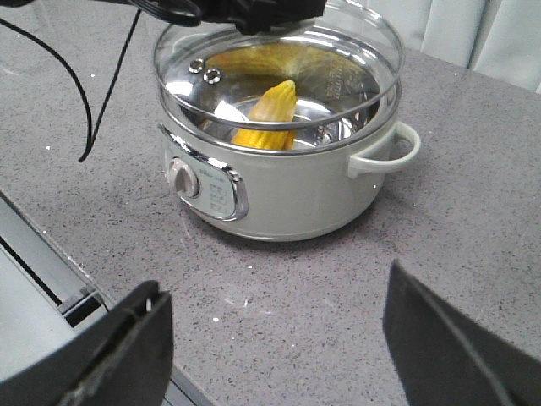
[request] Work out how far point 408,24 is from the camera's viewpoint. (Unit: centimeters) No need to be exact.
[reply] 71 centimeters
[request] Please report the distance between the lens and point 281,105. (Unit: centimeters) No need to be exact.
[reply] 46 centimeters
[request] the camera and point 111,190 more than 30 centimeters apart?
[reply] Yes
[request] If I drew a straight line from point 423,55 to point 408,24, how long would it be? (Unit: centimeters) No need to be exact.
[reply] 6 centimeters
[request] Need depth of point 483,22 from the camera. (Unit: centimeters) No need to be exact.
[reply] 64 centimeters
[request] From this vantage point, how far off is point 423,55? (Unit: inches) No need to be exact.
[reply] 28 inches
